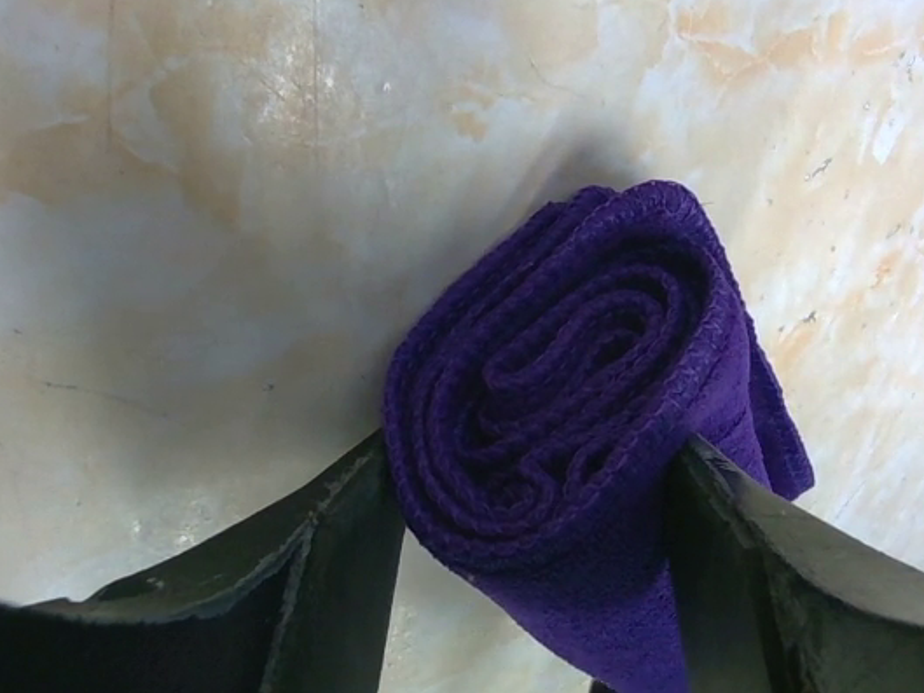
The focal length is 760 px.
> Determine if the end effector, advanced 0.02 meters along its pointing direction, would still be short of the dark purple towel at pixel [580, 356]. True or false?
False
